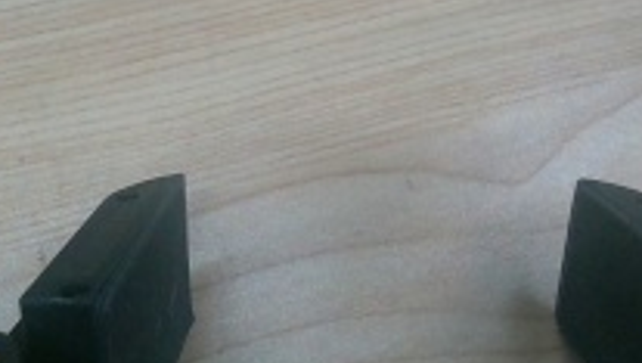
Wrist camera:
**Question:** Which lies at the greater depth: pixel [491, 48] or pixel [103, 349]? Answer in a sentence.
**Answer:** I'd go with pixel [491, 48].

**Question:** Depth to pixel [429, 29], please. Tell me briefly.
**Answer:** Around 13.7cm.

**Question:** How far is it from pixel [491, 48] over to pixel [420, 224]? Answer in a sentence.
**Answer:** My estimate is 4.3cm.

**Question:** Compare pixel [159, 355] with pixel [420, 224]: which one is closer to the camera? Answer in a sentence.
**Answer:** I'd say pixel [159, 355].

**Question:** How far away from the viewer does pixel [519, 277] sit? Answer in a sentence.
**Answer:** It's roughly 11.0cm from the lens.

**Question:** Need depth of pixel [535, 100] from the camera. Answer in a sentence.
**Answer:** I'd estimate 12.9cm.

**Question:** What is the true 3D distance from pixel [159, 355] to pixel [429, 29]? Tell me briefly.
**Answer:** Close to 8.7cm.

